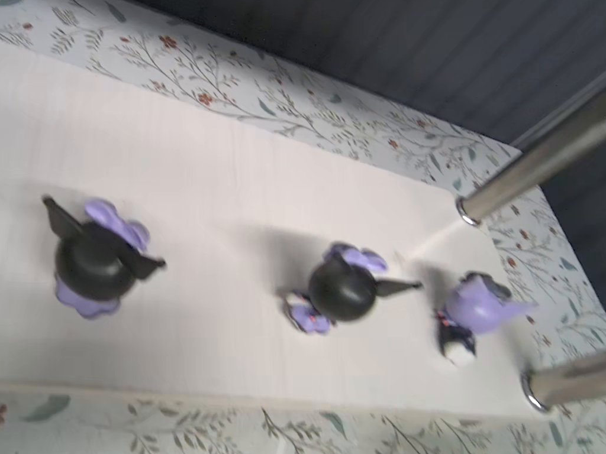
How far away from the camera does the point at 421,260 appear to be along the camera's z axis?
346 millimetres

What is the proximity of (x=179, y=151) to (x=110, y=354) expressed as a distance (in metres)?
0.14

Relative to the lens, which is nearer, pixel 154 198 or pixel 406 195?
pixel 154 198

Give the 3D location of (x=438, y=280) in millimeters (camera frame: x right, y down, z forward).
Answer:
(103, 42, 344)

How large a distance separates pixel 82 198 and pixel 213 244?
8.0 centimetres

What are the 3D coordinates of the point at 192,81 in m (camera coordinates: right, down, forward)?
(-0.116, -0.137, 0.410)

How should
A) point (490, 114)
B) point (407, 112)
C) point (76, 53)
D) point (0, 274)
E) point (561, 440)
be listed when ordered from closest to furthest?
point (0, 274)
point (76, 53)
point (561, 440)
point (407, 112)
point (490, 114)

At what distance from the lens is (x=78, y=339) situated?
6.55 inches

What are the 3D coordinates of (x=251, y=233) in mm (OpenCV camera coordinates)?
(-35, 5, 261)

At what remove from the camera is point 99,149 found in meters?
0.23

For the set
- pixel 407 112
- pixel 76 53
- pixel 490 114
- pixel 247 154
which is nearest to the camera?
pixel 247 154

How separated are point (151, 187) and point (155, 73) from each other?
20.0 centimetres

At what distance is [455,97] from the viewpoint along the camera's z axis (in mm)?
687

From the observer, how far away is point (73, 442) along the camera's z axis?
0.635 feet

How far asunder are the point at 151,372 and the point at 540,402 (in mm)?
292

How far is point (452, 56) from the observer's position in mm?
626

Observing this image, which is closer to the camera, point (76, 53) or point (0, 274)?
point (0, 274)

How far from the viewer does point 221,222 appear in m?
0.25

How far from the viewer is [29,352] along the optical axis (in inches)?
5.97

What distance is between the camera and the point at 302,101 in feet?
1.64

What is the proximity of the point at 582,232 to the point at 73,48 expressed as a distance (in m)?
0.75

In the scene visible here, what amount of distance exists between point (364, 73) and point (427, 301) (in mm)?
385

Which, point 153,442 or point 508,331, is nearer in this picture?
point 153,442
